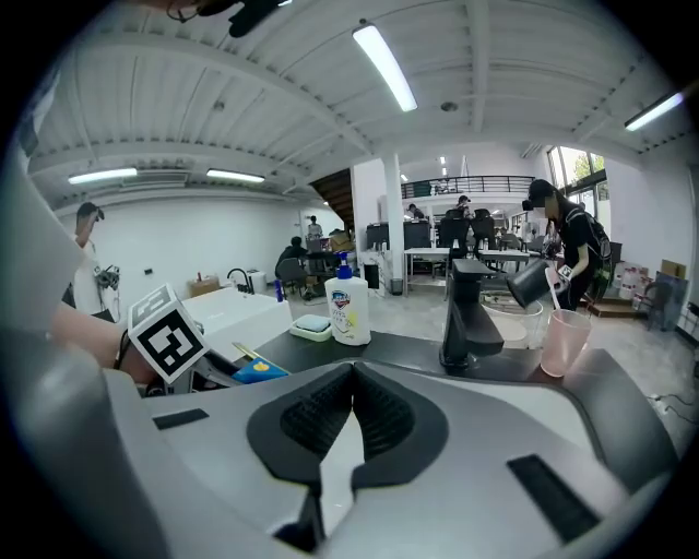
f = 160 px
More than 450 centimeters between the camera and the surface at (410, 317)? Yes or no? no
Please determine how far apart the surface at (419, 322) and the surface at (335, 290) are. 207 centimeters
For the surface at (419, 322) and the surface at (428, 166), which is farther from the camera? the surface at (428, 166)
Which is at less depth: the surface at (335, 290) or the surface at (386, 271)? the surface at (335, 290)
